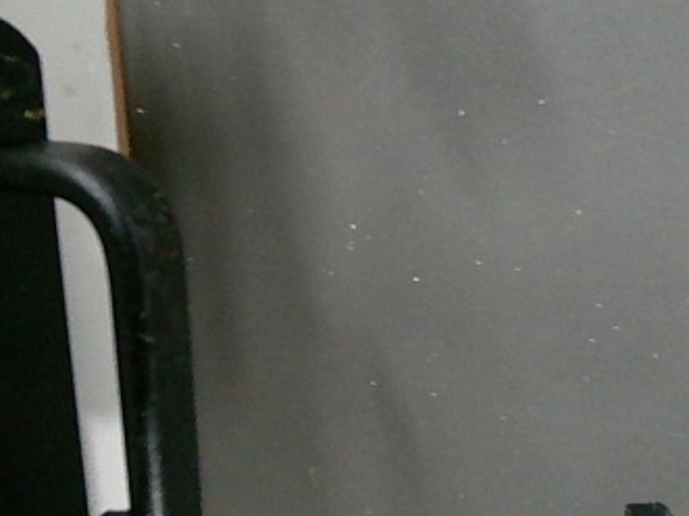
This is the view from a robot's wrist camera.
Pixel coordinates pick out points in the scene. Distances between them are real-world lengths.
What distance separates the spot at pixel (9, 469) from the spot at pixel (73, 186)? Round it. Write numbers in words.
two inches

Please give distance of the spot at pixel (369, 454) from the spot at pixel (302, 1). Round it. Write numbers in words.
seven inches

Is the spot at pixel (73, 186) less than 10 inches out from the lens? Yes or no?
yes

